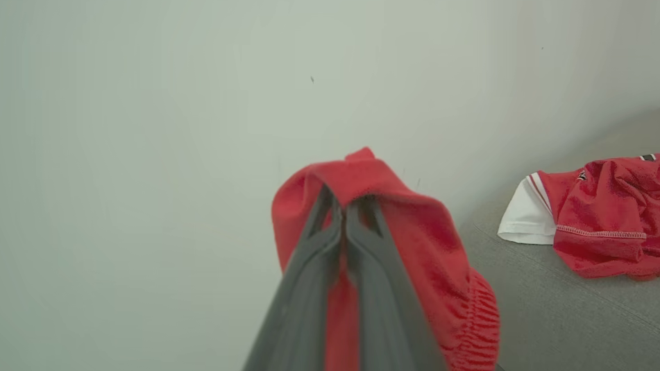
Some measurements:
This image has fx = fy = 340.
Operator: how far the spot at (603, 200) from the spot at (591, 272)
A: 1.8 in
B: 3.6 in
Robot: B: 3.6 in
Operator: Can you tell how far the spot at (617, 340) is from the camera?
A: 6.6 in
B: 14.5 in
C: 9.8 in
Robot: B: 14.5 in
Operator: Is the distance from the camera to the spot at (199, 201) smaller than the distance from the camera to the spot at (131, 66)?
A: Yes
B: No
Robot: B: No
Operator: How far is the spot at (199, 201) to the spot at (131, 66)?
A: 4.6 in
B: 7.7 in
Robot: B: 7.7 in
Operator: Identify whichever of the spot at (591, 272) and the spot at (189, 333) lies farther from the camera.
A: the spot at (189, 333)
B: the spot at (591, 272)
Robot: A: the spot at (189, 333)
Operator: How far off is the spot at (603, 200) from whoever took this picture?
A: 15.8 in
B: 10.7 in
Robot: A: 15.8 in
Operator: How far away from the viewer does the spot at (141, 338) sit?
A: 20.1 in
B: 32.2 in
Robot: A: 20.1 in
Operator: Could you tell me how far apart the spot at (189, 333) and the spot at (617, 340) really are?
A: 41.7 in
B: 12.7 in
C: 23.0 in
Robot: C: 23.0 in
